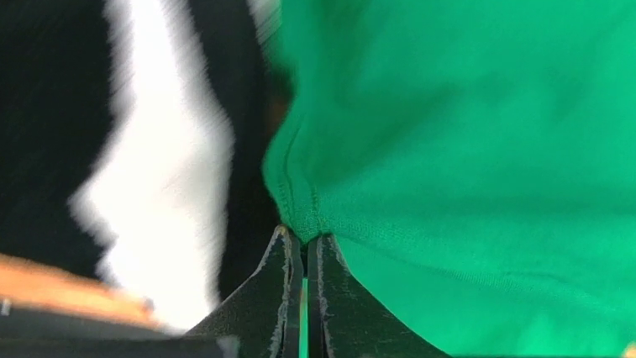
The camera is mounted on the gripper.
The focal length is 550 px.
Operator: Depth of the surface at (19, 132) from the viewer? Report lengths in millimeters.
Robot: I'd say 117 mm.
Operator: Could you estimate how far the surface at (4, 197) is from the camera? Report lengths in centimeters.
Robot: Estimated at 12.4 cm.
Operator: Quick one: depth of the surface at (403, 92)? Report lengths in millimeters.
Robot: Approximately 225 mm.
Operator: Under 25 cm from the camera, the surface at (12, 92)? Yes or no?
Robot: yes
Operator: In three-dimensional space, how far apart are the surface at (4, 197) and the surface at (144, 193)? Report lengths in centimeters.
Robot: Just about 3.4 cm.
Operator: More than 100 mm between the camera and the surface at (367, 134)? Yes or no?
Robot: yes
